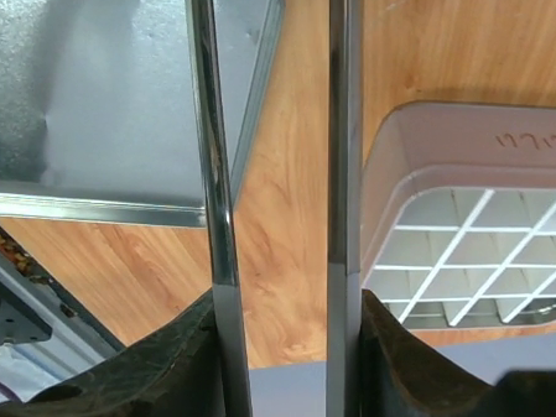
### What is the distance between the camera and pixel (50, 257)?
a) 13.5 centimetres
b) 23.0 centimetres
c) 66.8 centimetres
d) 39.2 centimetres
d

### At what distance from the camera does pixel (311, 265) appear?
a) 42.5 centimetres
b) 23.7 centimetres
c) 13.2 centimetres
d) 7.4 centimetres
a

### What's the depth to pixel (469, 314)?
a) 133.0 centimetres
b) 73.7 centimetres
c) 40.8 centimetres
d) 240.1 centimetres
c

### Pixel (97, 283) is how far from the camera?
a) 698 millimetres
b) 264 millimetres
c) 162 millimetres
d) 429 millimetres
d

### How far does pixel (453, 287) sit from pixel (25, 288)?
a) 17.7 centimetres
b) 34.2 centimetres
b

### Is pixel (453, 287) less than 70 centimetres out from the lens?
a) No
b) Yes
b

